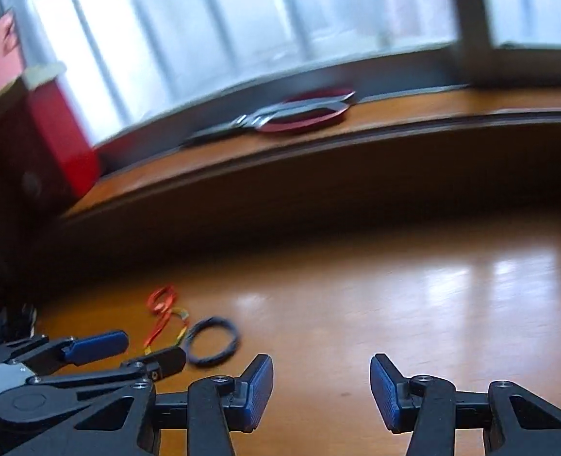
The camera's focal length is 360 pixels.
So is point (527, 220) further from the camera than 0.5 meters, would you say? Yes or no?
no
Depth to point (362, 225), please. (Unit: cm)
around 36.4 centimeters
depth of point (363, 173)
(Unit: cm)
around 34.1 centimeters
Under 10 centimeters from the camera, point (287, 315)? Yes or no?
no
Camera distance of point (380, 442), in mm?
around 185 millimeters
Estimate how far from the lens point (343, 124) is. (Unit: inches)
around 13.9 inches
